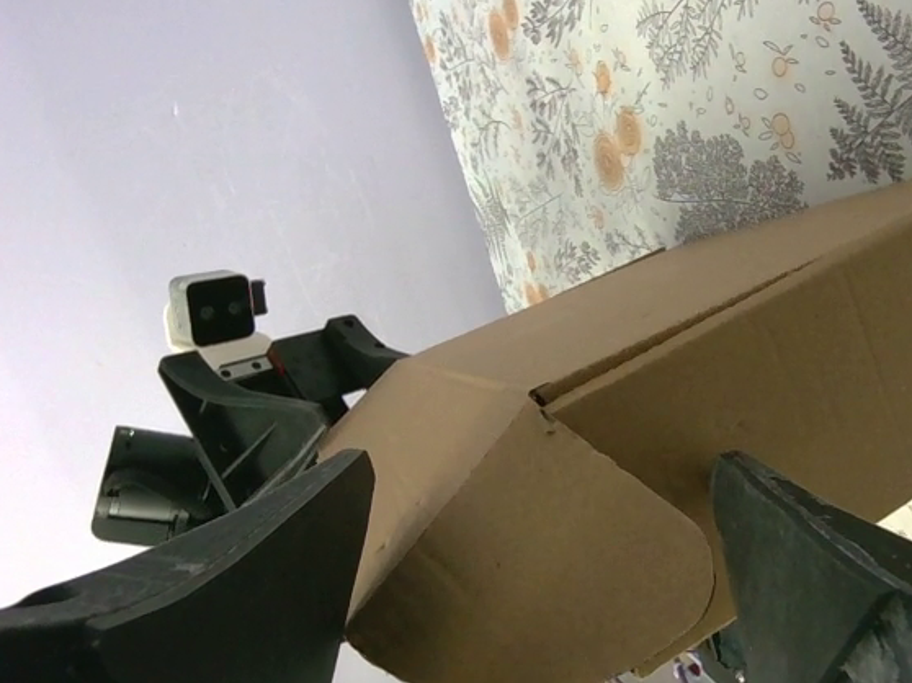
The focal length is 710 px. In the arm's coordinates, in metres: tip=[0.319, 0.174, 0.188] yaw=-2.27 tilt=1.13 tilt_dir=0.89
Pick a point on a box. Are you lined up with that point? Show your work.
Box: at (853, 337)
Going straight down, the gripper lands at: (542, 457)
Offset right in the image ≈ 0.005 m
Offset up in the image ≈ 0.005 m
Image right, in the arm's axes = (cos(yaw), sin(yaw)) = (cos(-2.27), sin(-2.27)) = (-0.644, -0.765)
Image up, in the arm's axes = (-sin(yaw), cos(yaw)) = (0.765, -0.644)
Move = offset right × image right + offset up × image up = 0.005 × (-0.644, -0.765) + 0.005 × (0.765, -0.644) = (0.001, -0.007) m
Target = tip + move = (0.319, 0.174) + (0.001, -0.007) = (0.320, 0.167) m
Length of the move = √(0.001² + (-0.007)²) = 0.007 m
Lined up (within 0.02 m)? 0.007 < 0.02, so yes
